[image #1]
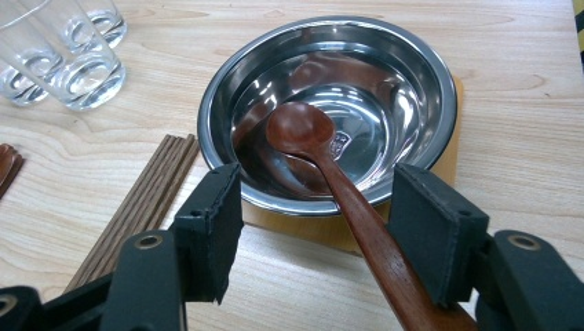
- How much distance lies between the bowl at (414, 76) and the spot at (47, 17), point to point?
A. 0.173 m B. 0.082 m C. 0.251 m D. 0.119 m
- C
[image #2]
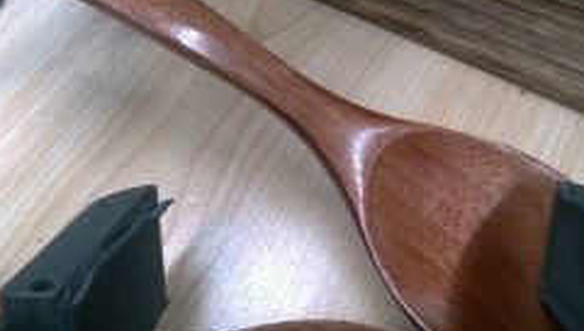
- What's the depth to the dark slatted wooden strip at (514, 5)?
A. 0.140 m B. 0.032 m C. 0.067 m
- A
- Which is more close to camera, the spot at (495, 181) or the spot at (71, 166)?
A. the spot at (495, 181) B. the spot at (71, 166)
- A
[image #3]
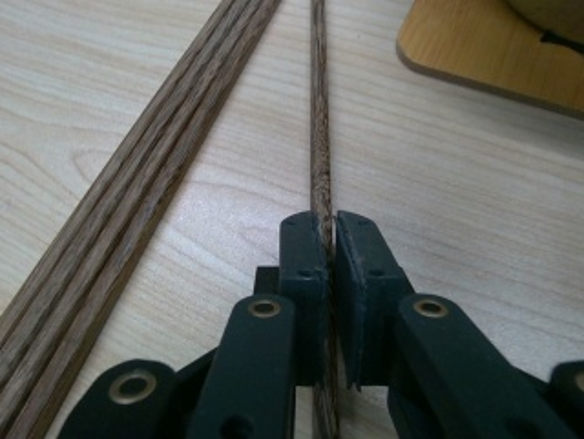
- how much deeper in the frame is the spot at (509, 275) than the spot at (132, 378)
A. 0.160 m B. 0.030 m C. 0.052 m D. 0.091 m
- C
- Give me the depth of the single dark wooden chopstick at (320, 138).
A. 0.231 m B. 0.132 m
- B
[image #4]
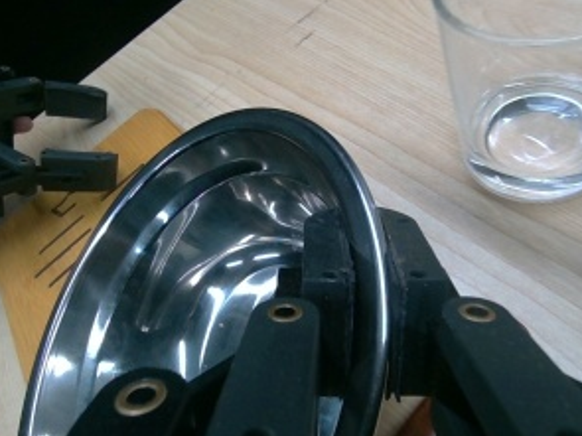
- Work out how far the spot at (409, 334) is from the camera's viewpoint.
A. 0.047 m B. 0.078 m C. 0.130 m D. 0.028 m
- B
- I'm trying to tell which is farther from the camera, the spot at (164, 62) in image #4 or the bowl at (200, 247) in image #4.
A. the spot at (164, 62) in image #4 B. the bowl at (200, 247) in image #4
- A
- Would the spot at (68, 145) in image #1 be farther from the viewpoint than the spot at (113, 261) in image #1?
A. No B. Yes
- B
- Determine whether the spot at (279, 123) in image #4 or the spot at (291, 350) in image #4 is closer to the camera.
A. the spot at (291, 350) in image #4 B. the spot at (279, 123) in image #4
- A
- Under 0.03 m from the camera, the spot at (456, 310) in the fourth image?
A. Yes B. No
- B
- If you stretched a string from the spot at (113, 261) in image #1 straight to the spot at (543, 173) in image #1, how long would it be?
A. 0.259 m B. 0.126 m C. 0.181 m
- A
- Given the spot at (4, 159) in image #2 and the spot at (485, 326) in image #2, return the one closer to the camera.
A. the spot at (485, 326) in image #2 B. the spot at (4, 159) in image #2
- A
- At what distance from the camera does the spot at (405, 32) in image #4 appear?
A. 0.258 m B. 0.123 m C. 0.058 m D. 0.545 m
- A
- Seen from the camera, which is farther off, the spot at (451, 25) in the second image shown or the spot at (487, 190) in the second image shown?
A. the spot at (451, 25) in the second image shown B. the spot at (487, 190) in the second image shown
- A
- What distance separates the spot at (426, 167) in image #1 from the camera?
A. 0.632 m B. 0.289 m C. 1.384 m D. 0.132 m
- D
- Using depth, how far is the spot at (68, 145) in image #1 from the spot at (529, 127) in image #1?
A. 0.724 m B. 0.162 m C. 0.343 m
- C
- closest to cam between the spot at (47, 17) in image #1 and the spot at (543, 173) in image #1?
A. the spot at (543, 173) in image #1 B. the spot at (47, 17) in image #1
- A
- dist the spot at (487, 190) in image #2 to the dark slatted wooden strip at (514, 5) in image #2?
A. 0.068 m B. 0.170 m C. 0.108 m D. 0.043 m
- A
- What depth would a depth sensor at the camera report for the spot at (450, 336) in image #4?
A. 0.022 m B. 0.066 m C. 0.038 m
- B
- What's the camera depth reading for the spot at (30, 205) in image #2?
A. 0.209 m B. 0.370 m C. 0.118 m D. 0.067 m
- C
